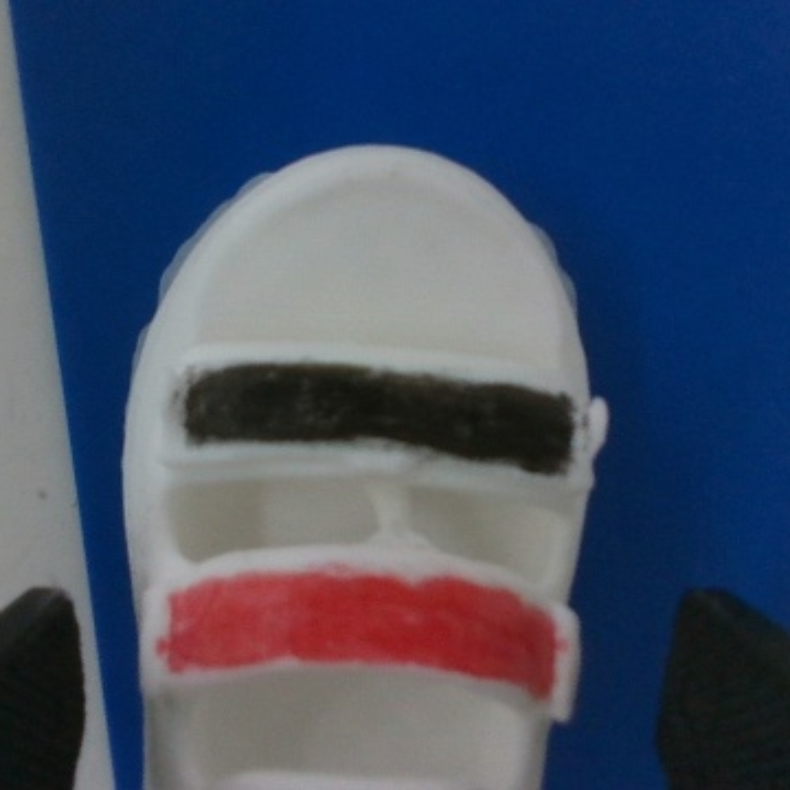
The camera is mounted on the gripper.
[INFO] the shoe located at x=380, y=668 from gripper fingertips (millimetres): 17
